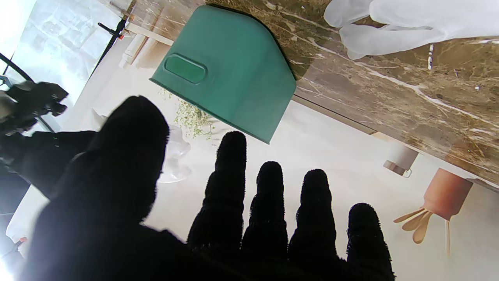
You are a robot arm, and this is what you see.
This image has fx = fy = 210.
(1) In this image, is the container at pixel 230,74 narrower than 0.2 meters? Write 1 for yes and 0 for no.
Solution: 1
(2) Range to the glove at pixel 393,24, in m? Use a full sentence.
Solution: Looking through the camera, the glove at pixel 393,24 is about 0.164 meters away.
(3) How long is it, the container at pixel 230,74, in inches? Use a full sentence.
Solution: The true length of the container at pixel 230,74, not its pixel size, is 9.5 inches.
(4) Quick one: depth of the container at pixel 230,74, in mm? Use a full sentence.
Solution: Measured from the camera, the container at pixel 230,74 is 286 millimeters away.
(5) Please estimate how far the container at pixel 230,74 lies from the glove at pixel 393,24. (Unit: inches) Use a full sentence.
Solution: The 3D distance between the container at pixel 230,74 and the glove at pixel 393,24 comes to 7.3 inches.
